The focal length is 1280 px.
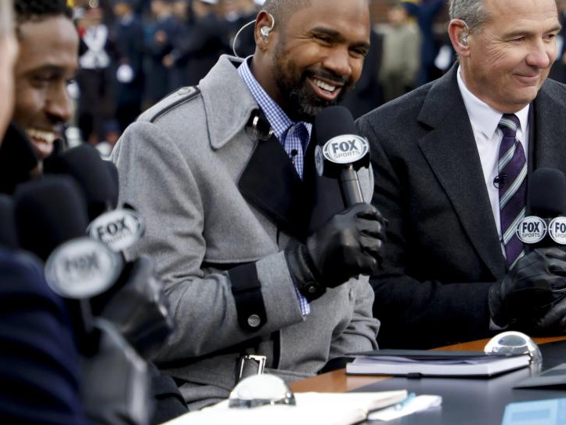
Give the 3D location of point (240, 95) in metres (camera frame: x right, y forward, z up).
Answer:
(-0.12, 3.59, 0.33)

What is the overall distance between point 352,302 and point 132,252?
70 centimetres

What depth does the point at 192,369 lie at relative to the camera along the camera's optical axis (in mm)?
3358

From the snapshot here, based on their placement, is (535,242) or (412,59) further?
(412,59)

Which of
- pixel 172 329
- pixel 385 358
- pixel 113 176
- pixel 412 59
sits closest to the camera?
pixel 172 329

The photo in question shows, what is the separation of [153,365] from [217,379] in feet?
0.65

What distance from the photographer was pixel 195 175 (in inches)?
135

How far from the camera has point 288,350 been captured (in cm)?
344

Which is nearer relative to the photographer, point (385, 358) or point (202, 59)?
point (385, 358)

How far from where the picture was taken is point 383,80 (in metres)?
19.0

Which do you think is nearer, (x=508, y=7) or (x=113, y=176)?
(x=113, y=176)

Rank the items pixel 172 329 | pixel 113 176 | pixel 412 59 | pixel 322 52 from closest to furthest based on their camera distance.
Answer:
pixel 172 329, pixel 113 176, pixel 322 52, pixel 412 59

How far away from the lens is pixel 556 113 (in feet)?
13.9

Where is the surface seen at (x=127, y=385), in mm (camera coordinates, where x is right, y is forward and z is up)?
(-197, 1623, -218)

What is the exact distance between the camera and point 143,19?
22891mm

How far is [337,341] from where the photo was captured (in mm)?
3650

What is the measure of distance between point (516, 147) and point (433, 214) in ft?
1.17

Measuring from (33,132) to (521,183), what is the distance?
201 centimetres

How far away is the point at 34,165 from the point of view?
247cm

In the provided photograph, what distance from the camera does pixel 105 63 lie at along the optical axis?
63.5ft

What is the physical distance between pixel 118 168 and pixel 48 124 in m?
0.93

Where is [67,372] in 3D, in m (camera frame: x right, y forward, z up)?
(-0.24, 1.41, -0.18)

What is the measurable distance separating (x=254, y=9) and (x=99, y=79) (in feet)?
8.30
